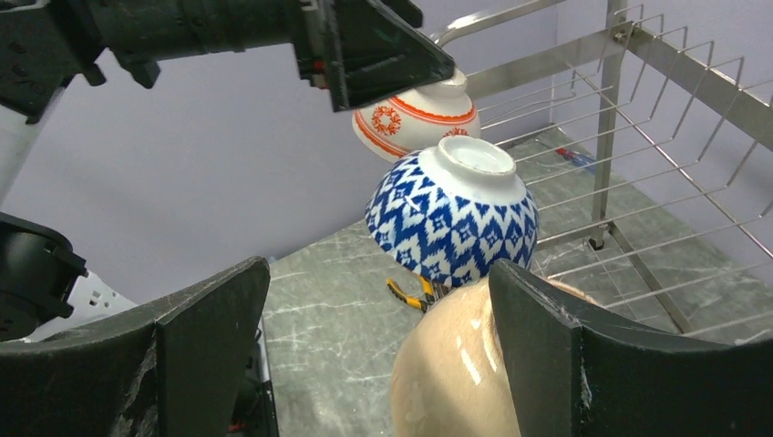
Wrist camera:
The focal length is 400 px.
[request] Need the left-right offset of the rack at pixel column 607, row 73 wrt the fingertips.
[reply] Close to 232 mm right.
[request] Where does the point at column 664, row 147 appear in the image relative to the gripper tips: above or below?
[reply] The point at column 664, row 147 appears above the gripper tips in the image.
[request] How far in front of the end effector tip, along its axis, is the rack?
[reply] Approximately 305 mm.
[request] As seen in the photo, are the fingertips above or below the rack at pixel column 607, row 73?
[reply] In the photo, the fingertips are below the rack at pixel column 607, row 73.
